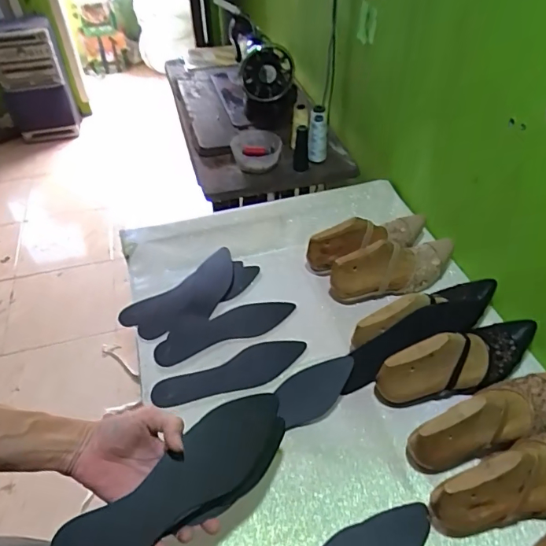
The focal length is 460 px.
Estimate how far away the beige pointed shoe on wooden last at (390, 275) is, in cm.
81.6
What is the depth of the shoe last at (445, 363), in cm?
66.7
